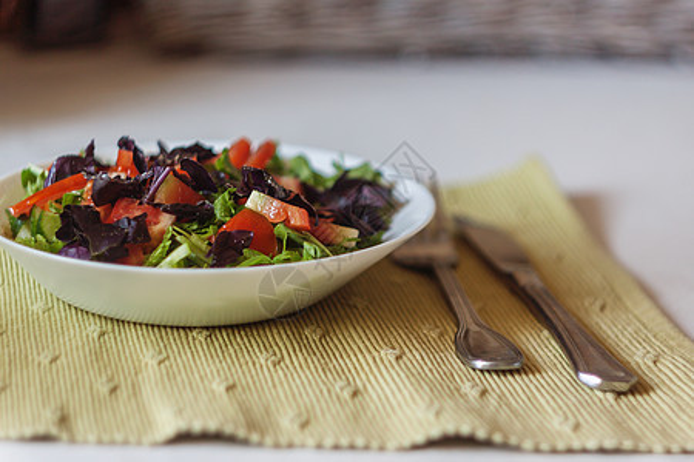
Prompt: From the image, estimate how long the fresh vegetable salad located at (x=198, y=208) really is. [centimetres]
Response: Around 19.5 centimetres, longest side.

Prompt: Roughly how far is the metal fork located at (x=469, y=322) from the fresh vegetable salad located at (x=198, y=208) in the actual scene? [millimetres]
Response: 152 millimetres

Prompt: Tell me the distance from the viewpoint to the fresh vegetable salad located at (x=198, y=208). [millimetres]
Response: Roughly 620 millimetres from the viewpoint.

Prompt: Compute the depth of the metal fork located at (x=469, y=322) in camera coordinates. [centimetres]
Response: Maybe 64.1 centimetres.

